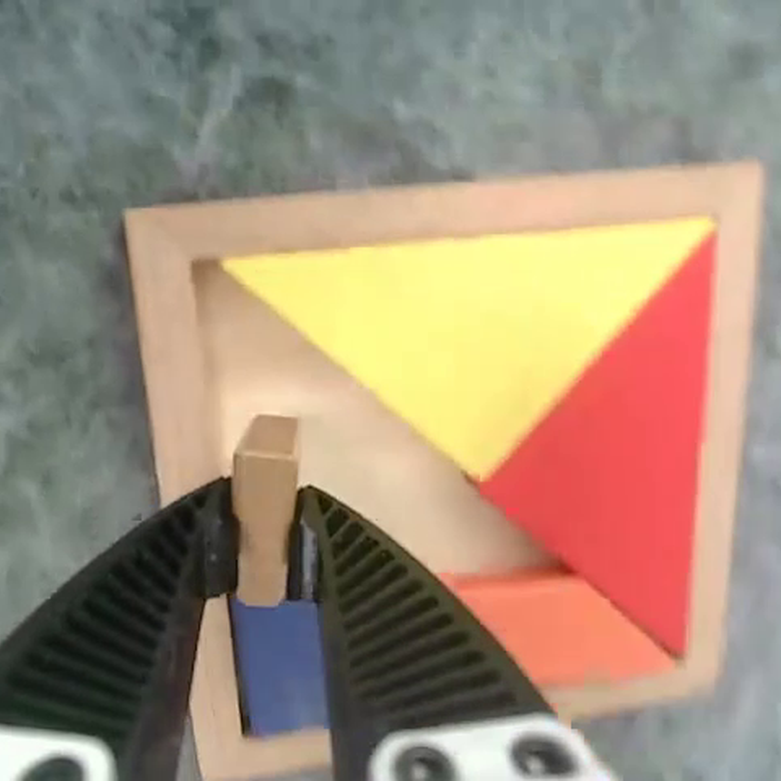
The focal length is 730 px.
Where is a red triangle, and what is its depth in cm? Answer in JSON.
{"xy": [623, 441], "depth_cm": 15.0}
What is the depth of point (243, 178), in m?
0.133
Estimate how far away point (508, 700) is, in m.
0.083
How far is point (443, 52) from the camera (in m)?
0.134
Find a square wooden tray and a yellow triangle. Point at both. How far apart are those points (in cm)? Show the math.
Square wooden tray: at (155, 375), depth ≈ 13.1 cm
Yellow triangle: at (469, 326), depth ≈ 13.9 cm
Offset in the image plane ≈ 5.9 cm
Depth offset = 13.9 - 13.1 = 0.8 cm
Total distance = √(offset in the image plane² + depth offset²) = √(5.9² + 0.8²) = 6.0 cm
